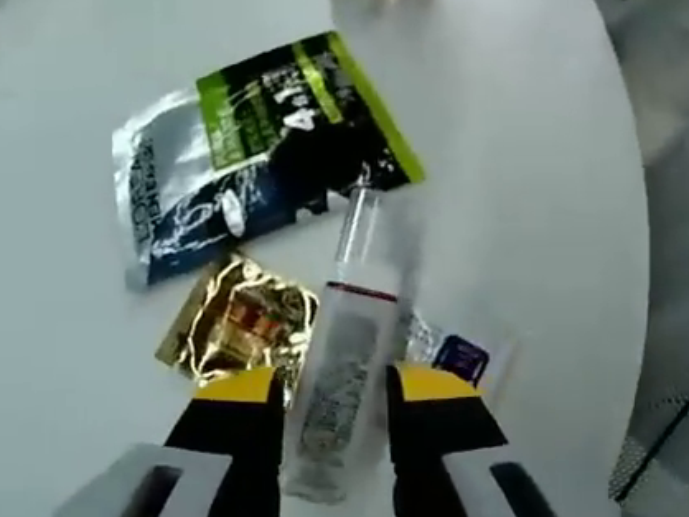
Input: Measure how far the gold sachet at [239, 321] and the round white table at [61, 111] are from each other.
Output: about 23.9 cm
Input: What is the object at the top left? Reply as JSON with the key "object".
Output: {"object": "shiny black, green and silver packet"}
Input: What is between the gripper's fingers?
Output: A clear plastic tube-like item
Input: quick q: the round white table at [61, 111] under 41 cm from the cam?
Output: yes
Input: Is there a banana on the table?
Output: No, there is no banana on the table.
